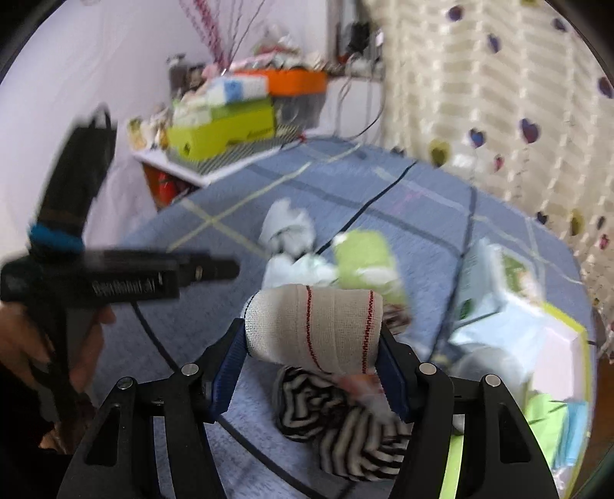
Query: Give me the signed offset of the towel roll from the camera along each of the axes x right, y down, z forward, in centimetres.
Result: [0.6, 3.1, 10.3]
